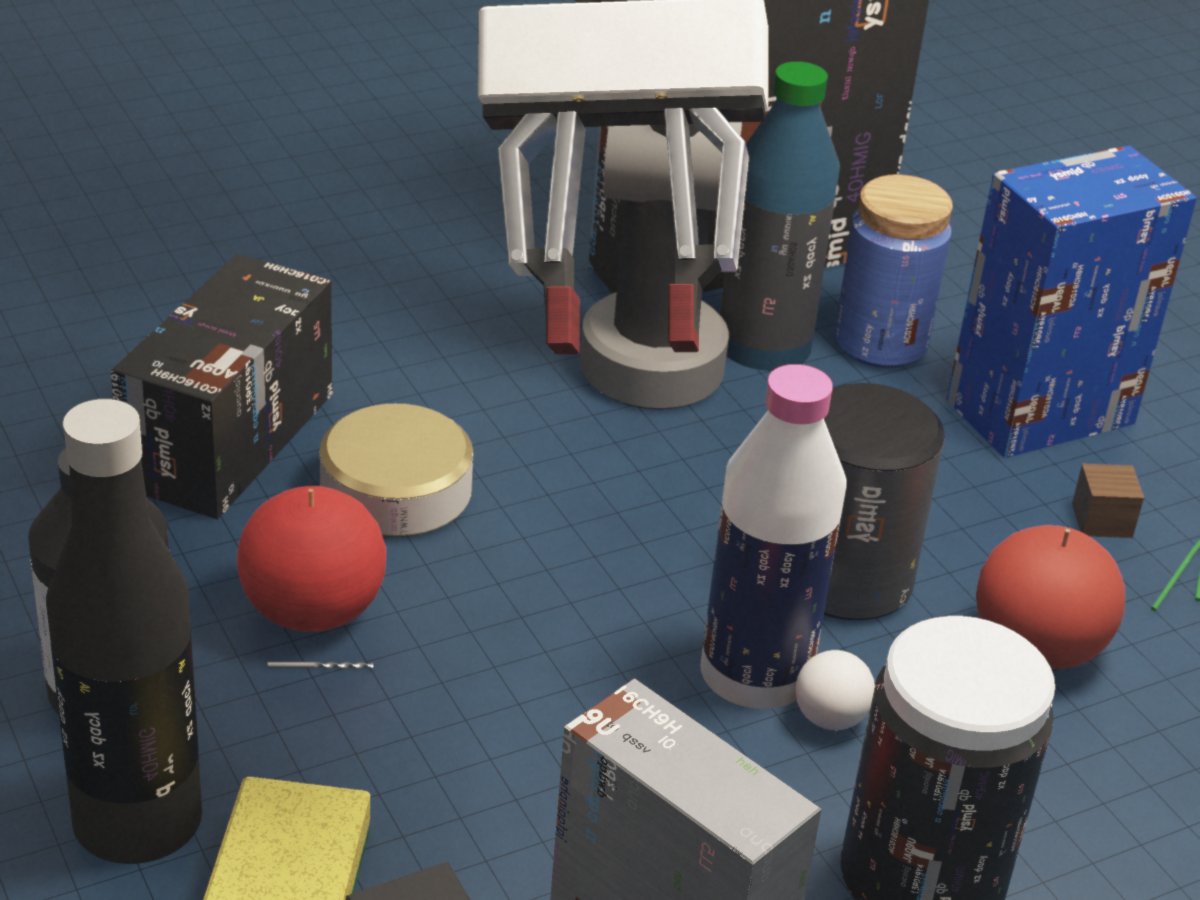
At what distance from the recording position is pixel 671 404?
1281 mm

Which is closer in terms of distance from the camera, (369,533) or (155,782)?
(155,782)

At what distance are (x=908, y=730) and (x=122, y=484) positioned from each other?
0.346 metres

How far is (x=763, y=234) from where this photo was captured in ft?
4.170

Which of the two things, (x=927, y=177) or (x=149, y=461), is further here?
(x=927, y=177)

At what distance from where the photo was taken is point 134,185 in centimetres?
145.3

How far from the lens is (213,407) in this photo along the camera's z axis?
1130 millimetres

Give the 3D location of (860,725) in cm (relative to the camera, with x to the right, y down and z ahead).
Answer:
(13.2, 14.0, 108.2)

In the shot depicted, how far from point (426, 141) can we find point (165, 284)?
0.840 feet

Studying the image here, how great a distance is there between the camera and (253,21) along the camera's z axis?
1.660 m

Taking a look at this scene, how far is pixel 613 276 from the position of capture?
137.6 centimetres

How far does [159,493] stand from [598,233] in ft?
1.171

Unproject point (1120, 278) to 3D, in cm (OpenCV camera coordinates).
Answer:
(29.9, -9.8, 122.2)

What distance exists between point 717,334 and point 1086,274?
0.224 meters

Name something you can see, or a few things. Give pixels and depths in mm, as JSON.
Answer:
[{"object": "box", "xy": [1067, 298], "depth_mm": 1211}, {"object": "bottle", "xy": [774, 546], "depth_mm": 1022}]

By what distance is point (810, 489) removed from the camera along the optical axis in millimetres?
1008

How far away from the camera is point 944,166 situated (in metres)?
1.551

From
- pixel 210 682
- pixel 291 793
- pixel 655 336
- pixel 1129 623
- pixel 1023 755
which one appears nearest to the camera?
pixel 1023 755
